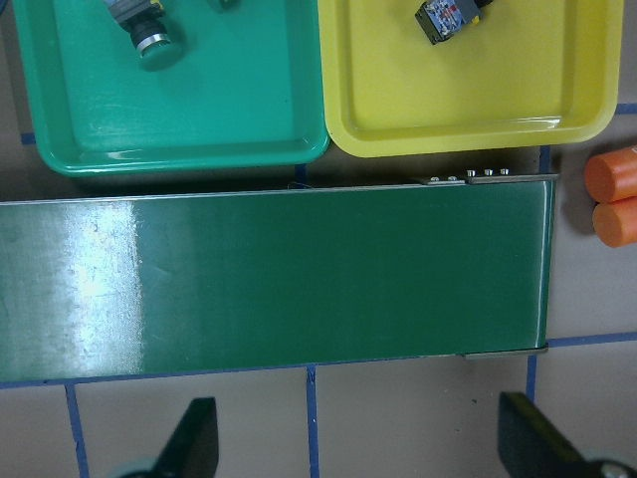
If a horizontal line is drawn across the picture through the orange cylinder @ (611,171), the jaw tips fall below it.
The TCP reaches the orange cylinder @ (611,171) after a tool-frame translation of 0.25 metres right, 0.09 metres up and 0.27 metres forward.
